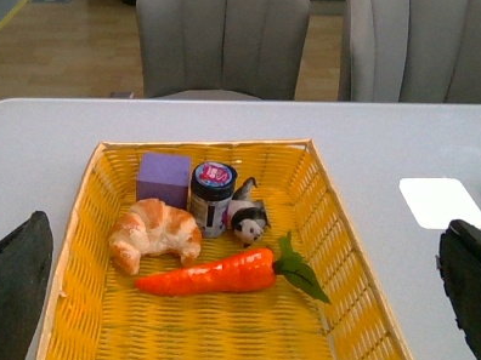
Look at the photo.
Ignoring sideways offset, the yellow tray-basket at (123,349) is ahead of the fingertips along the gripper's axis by 19.7 cm.
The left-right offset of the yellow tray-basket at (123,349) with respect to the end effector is 7.4 cm left.
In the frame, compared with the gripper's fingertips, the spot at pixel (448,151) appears higher.
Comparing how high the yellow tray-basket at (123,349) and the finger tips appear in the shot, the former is lower.
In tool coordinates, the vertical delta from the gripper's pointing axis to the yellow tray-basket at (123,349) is 31.4 cm down.
